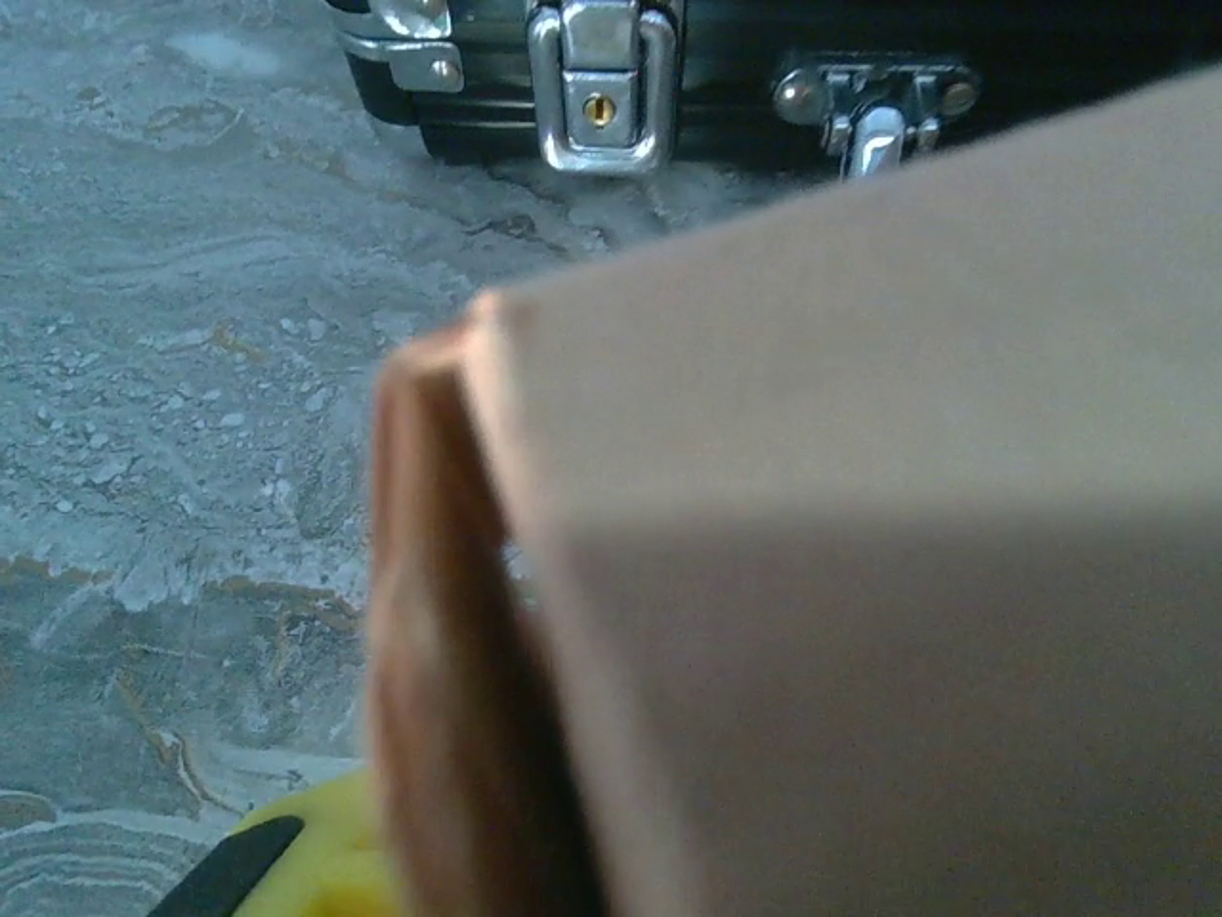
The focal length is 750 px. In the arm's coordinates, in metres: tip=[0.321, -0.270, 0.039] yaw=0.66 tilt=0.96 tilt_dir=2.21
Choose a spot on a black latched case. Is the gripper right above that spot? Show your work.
Black latched case: at (600, 86)
Where the gripper would land: (627, 764)
Gap right in the picture: about -0.005 m
Gap up in the picture: about 0.106 m
Picture right, in the arm's axes = (cos(yaw), sin(yaw)) = (cos(0.66), sin(0.66)) = (0.790, 0.613)
Picture up, in the arm's axes = (-sin(yaw), cos(yaw)) = (-0.613, 0.790)
Move = gap right * picture right + gap up * picture up = -0.005 * (0.790, 0.613) + 0.106 * (-0.613, 0.790) = (-0.069, 0.081) m
Target = tip + move = (0.321, -0.270) + (-0.069, 0.081) = (0.252, -0.189) m
Length of the move = sqrt((-0.069)^2 + 0.081^2) = 0.106 m
Lined up (within 0.02 m)? 0.106 >= 0.02, so no
